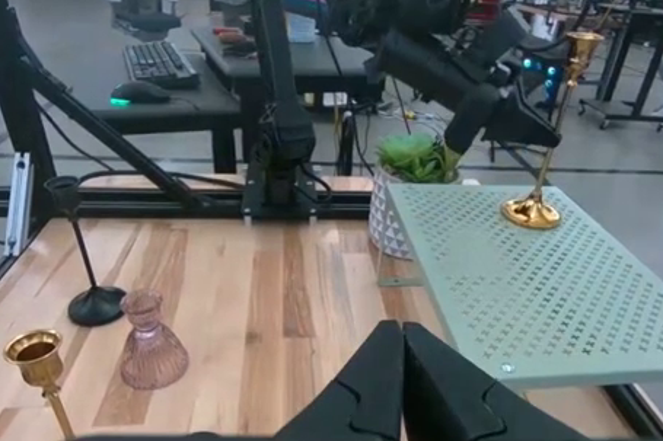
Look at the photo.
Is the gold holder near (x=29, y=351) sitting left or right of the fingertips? left
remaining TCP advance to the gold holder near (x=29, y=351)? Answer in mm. Around 175 mm to go.
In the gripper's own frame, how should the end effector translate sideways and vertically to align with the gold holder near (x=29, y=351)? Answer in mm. Shift 228 mm left and 111 mm down.
